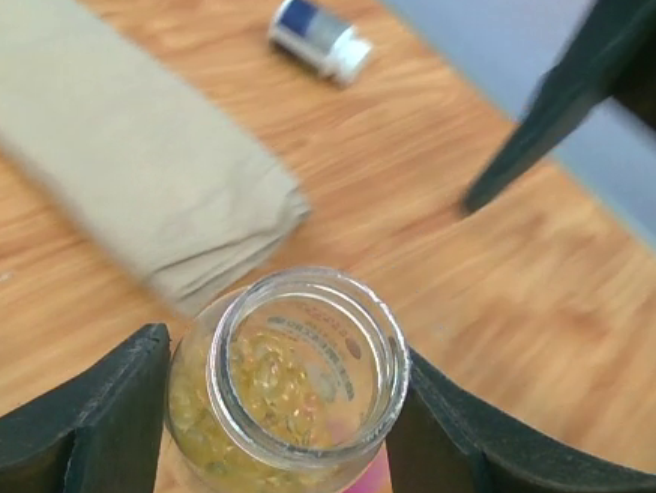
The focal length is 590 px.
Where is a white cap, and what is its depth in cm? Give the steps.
Position in the image: (353, 50)
Edge pixels: (339, 80), (357, 38)
Span in pixels = sqrt((357 - 339)^2 + (80 - 38)^2) = 46 px
Physical span ≈ 4.0 cm
Depth = focal length * physical span / span in pixels = 590 * 4.0 / 46 = 51.3 cm
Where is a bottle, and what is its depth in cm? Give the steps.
Position in the image: (290, 373)
Edge pixels: (177, 447), (401, 334)
Span in pixels = sqrt((401 - 177)^2 + (447 - 334)^2) = 251 px
Physical span ≈ 4.9 cm
Depth = focal length * physical span / span in pixels = 590 * 4.9 / 251 = 11.5 cm
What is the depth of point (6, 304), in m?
0.326
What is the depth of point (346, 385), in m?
0.113
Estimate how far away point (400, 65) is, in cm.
61.5
